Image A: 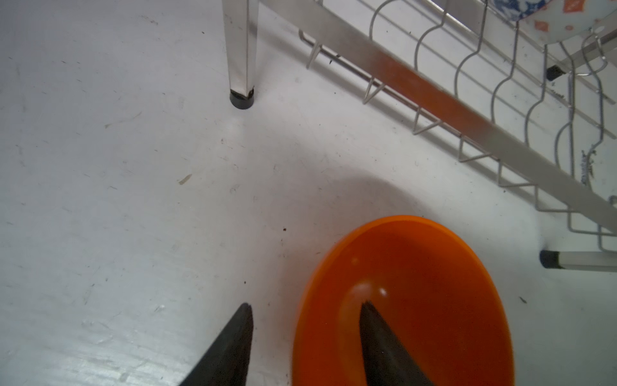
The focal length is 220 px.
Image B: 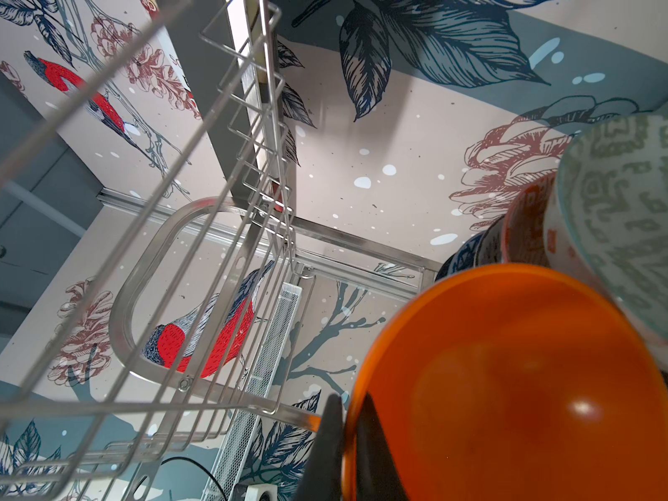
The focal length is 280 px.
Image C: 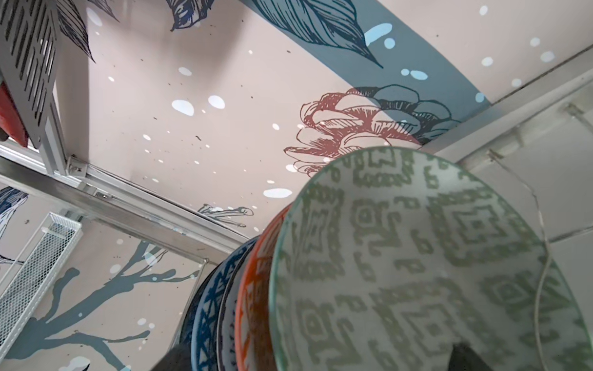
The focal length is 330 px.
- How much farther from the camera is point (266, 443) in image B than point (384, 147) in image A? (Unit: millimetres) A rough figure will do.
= 485
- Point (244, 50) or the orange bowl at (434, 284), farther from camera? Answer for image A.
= orange bowl at (434, 284)
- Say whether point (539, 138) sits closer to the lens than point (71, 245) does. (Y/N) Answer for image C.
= Y
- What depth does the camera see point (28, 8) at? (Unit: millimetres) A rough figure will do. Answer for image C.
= 250
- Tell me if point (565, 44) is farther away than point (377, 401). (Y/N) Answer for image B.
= Y
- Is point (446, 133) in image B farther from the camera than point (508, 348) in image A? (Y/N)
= Y
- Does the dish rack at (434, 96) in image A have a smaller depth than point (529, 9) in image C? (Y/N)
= Y
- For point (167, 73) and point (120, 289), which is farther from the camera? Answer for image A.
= point (167, 73)
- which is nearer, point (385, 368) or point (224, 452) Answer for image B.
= point (385, 368)
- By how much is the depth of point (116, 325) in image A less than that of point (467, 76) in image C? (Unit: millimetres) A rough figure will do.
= 174
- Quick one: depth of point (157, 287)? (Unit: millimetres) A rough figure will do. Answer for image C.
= 725
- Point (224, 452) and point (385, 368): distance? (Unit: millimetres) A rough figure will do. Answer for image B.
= 689
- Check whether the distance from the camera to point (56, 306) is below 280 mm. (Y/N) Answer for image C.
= N
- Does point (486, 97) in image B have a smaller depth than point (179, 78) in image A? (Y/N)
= N
